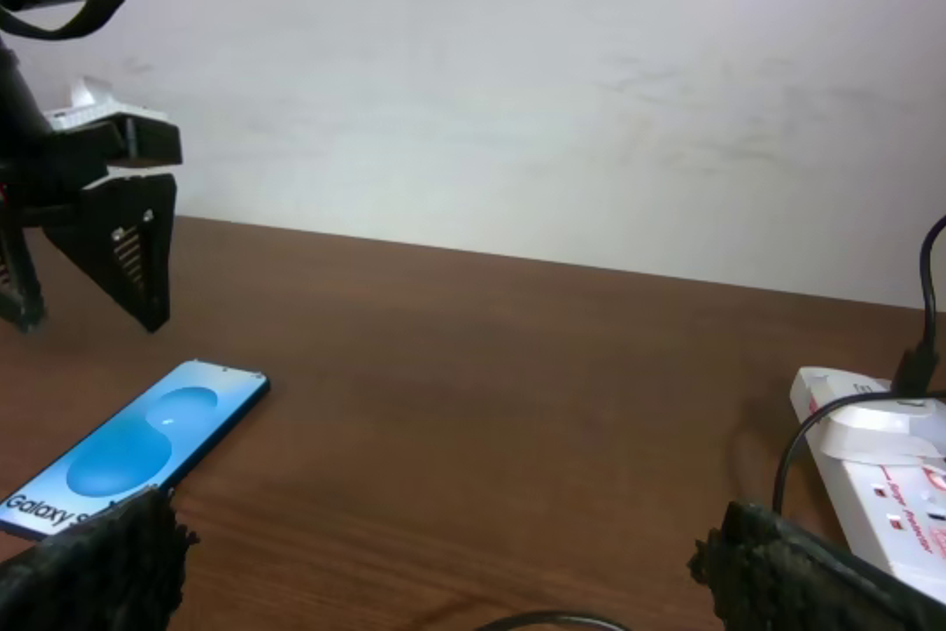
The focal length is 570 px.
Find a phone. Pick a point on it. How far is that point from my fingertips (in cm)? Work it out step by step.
Where the fingertips would meet: pixel (449, 522), depth: about 9.5 cm
Phone: pixel (137, 454), depth: about 33.5 cm
Ahead = object depth - fingertip depth = 33.5 - 9.5 = 24.0 cm
Right of the fingertips: about -18.5 cm
Down from the fingertips: about 4.9 cm
Distance = sqrt(ahead^2 + right^2 + down^2) = sqrt(24.0^2 + (-18.5)^2 + 4.9^2) = 30.7 cm
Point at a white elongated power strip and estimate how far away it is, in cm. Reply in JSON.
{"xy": [917, 528], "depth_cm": 28.0}
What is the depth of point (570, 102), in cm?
54.4
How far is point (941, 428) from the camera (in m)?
0.30
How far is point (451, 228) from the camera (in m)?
0.64
